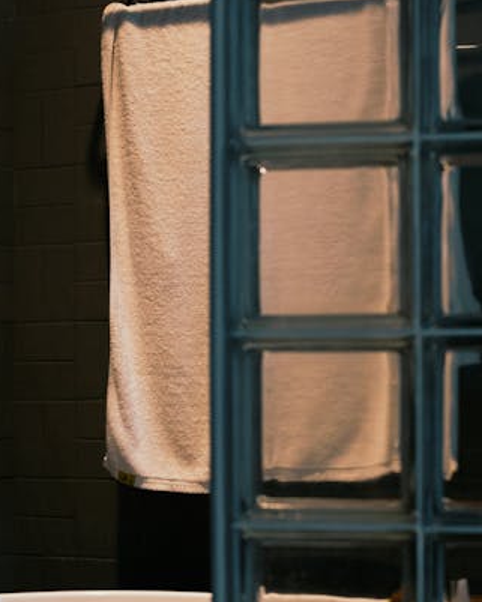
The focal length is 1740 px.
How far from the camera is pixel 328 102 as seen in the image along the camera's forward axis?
167 cm

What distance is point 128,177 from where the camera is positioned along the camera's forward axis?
3838mm

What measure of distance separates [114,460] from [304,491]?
2.19 metres

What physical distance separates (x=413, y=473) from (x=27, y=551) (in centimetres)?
261

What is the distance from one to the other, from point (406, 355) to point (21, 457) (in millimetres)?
2609

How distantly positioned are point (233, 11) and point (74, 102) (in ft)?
8.09

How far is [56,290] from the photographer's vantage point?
4.11 m

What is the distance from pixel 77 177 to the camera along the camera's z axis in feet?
13.5

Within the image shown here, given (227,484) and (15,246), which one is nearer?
(227,484)

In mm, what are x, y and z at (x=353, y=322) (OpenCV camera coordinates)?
(106, 20, 1646)

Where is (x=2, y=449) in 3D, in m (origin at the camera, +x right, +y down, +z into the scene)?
(-0.56, 0.35, 4.08)

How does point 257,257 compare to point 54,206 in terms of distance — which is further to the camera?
point 54,206

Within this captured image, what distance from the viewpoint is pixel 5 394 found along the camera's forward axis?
13.5 feet

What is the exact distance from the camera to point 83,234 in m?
4.09

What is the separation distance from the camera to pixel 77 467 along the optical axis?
161 inches

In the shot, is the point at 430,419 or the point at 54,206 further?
the point at 54,206

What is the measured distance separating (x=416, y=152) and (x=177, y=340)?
7.12 ft

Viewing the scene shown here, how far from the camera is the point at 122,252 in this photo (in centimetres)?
383

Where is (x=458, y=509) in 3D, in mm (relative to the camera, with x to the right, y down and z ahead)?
(202, 194, 1610)

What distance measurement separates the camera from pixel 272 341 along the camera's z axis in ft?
5.44

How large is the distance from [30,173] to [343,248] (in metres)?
2.56
